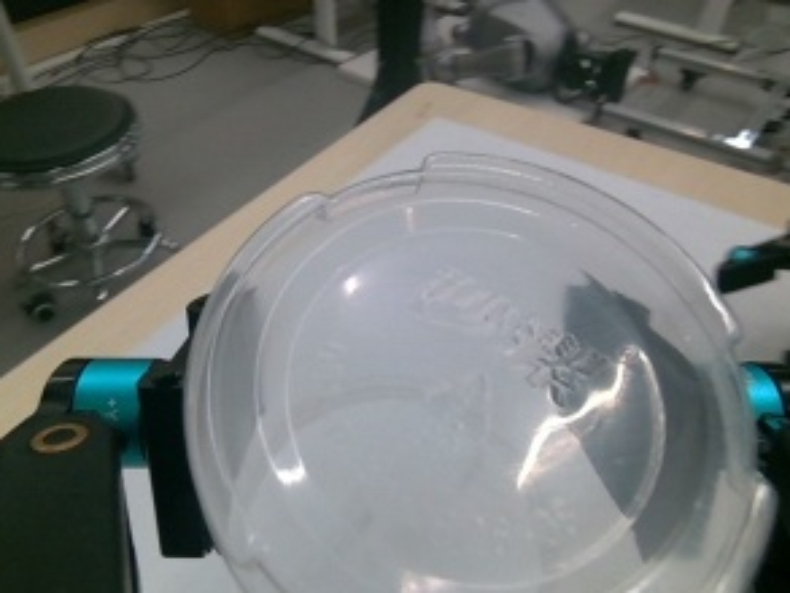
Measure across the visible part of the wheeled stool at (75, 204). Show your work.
Actual span ≈ 40.9 cm
Edge pixels: (30, 92), (107, 281)
Span in the image = √((107 - 30)² + (281 - 92)²) = 204 px
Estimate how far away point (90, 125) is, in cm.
108.0
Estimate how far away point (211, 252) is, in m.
0.526
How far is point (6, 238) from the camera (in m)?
1.554
